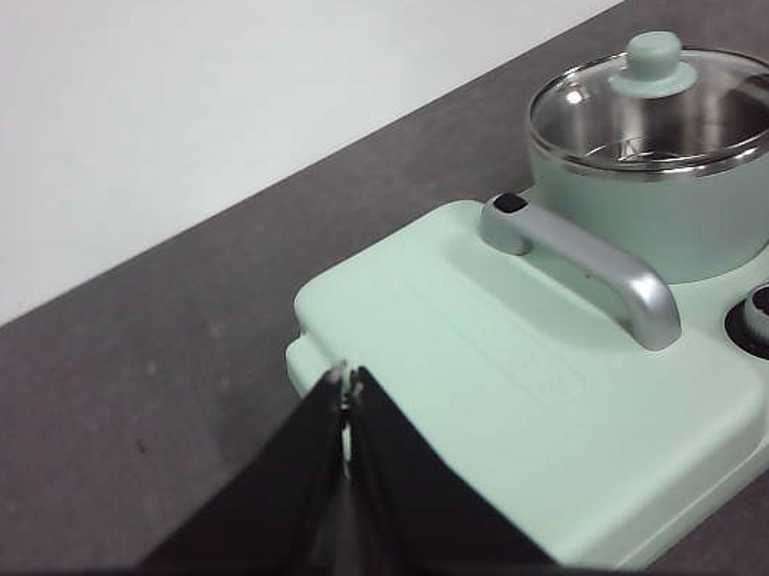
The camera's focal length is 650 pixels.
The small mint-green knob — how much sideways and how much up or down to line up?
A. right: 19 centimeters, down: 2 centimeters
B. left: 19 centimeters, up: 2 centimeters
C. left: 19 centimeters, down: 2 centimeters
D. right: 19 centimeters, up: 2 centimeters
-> D.
